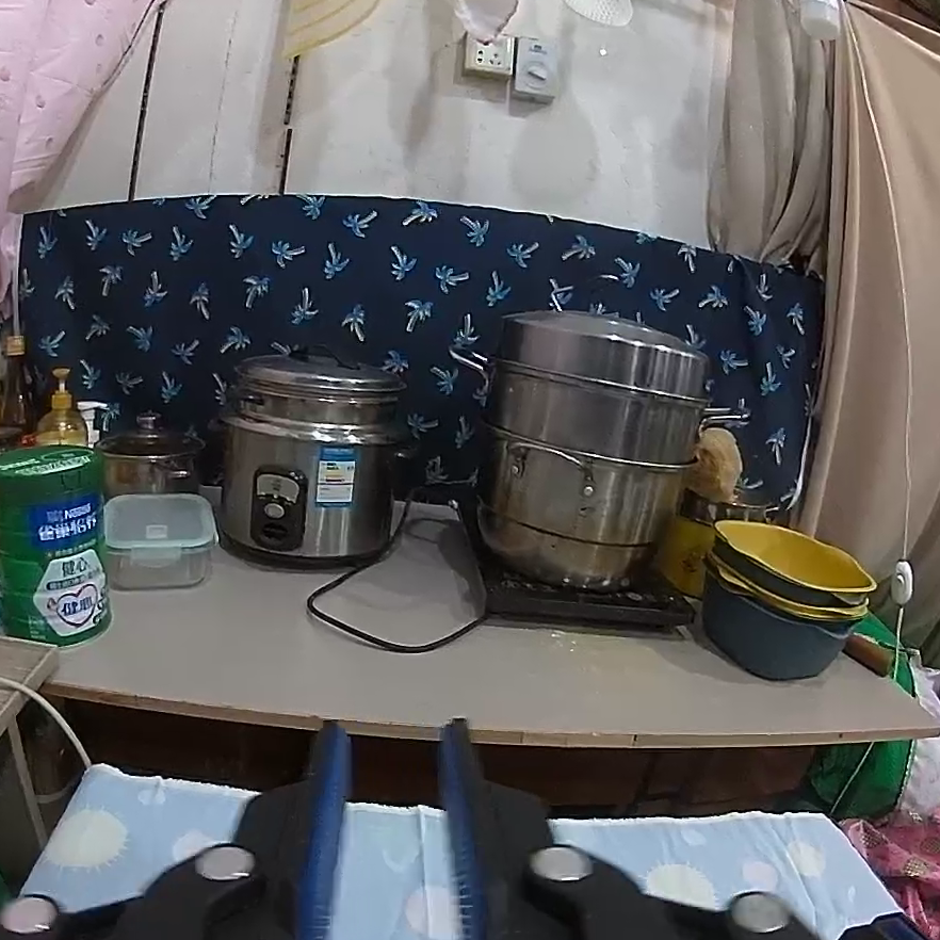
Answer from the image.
[request] is the rice cooker thinner than 5.6 inches across
a. Yes b. No
[reply] b
[request] Please compute the straight-line distance between the rice cooker located at x=307, y=463 and the lidded box located at x=160, y=543.
a. 8.0 inches b. 5.0 inches c. 12.9 inches d. 3.1 inches
[reply] a
[request] Which is further into the scene, the blue patterned cloth or the lidded box?
a. the lidded box b. the blue patterned cloth
[reply] a
[request] distance between the green tin located at x=51, y=543 and the steel steamer pot located at x=589, y=452?
a. 22.7 inches b. 38.7 inches c. 13.3 inches
[reply] a
[request] Tell me how far into the scene the grey counter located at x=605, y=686 sits, measured from the camera.
a. 26.3 inches b. 52.1 inches c. 13.3 inches
[reply] a
